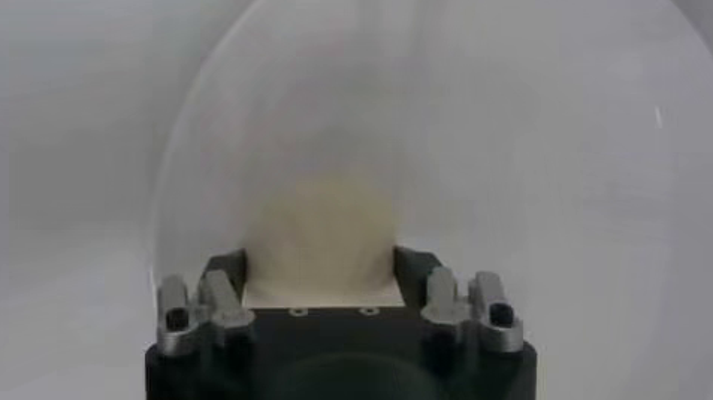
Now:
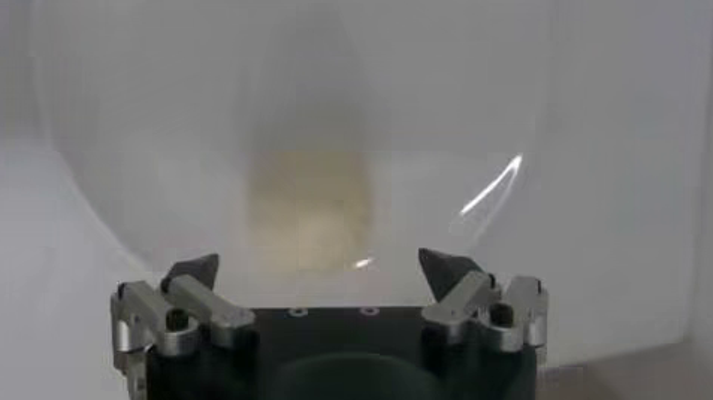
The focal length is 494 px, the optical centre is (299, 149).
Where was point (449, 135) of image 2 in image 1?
[622, 325]
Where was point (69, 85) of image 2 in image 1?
[186, 284]
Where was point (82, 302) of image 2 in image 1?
out of view
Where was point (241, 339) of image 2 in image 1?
on the gripper
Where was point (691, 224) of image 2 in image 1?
out of view
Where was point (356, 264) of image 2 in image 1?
out of view
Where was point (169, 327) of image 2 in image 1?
on the gripper
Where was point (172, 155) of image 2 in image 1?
hidden
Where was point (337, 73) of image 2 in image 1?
[490, 253]
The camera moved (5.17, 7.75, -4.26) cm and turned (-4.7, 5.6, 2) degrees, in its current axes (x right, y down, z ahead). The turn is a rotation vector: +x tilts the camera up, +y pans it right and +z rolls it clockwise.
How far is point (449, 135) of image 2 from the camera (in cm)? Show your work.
In image 1: (622, 325)
Lens distortion: small
Without the rotation = (622, 325) rotated by (4.7, -5.6, -2) degrees = (555, 263)
Shift in y = 263 - 135 = 128 px
Pixels from centre = 263 - 149 = 114 px
Depth = (focal length * move down - pixels from centre * move ahead) / shift = (494 * 7.75 - 114 * (-4.26)) / 128 = (3828.5 - (-485.64)) / 128 = 4314.14 / 128 = 33.7 cm
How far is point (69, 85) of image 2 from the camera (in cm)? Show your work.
In image 1: (186, 284)
Lens distortion: small
Without the rotation = (186, 284) rotated by (4.7, -5.6, -2) degrees = (141, 249)
Shift in y = 249 - 85 = 164 px
Pixels from centre = 249 - 149 = 100 px
Depth = (focal length * move down - pixels from centre * move ahead) / shift = (494 * 7.75 - 100 * (-4.26)) / 164 = (3828.5 - (-426)) / 164 = 4254.5 / 164 = 25.9 cm
